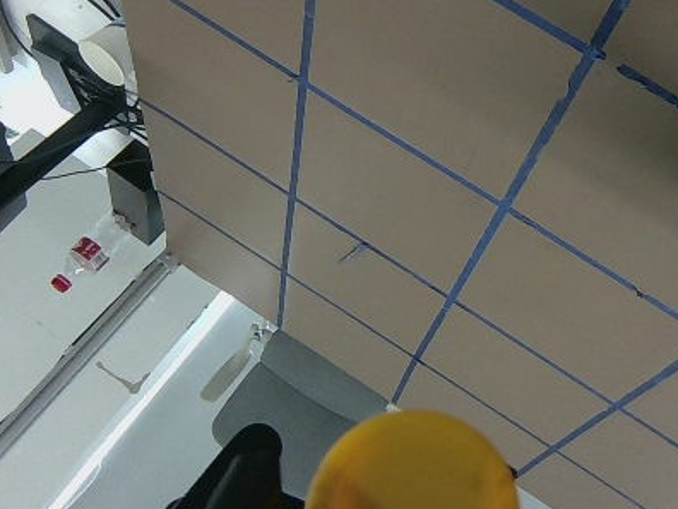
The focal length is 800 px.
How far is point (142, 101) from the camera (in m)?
0.994
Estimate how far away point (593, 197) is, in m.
0.700
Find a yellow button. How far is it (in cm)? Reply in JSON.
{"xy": [411, 503], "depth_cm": 14.1}
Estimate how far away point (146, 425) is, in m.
2.219
